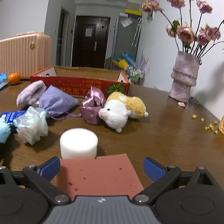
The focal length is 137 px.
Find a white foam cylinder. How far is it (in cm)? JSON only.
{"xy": [79, 142], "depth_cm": 20.3}
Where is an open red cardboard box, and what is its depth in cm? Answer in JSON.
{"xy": [80, 82], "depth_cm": 40.2}
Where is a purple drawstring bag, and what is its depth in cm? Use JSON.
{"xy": [58, 102], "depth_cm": 31.5}
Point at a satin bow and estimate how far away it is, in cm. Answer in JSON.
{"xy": [93, 105], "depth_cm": 29.3}
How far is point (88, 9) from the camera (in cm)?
340.4
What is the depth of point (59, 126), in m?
0.289
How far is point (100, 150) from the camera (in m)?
0.243
